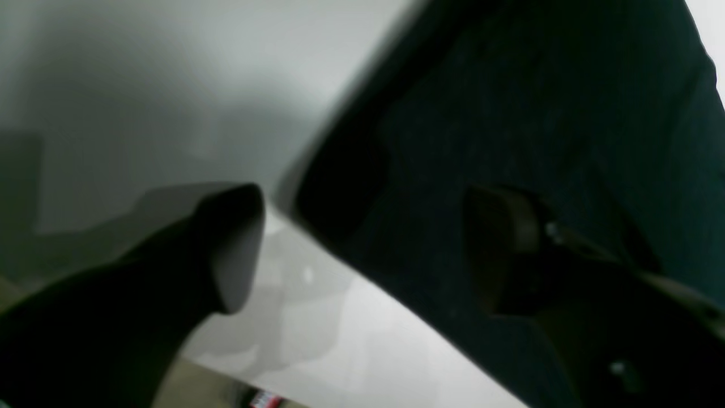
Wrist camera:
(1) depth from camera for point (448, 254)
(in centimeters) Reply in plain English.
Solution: Seen from the camera, point (448, 254) lies at a depth of 15.2 centimetres.
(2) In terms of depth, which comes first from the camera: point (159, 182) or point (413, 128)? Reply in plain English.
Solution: Comparing point (159, 182) with point (413, 128), the nearer to the camera is point (159, 182).
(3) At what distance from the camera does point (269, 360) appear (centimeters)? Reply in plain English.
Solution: Looking through the camera, point (269, 360) is about 13.7 centimetres away.
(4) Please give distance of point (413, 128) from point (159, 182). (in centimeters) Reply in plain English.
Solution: The distance separating point (413, 128) and point (159, 182) is roughly 10.7 centimetres.
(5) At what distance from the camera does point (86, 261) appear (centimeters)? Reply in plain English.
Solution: The camera sees point (86, 261) at a depth of 10.8 centimetres.
